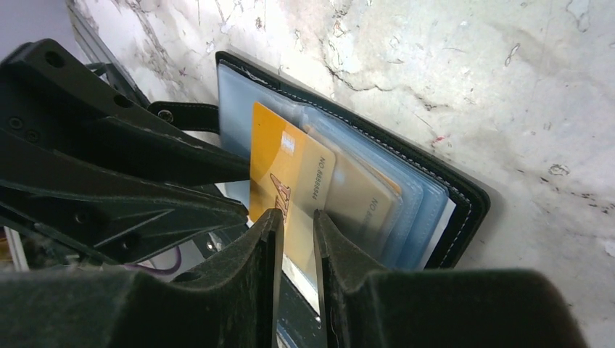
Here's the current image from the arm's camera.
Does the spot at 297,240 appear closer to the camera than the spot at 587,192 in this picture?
No.

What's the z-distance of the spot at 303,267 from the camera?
About 18.1cm.

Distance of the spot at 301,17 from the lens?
About 13.1cm.

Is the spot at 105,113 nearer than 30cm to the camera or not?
Yes.

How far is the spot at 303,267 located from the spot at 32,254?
About 250.0cm.

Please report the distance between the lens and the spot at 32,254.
About 193.9cm.

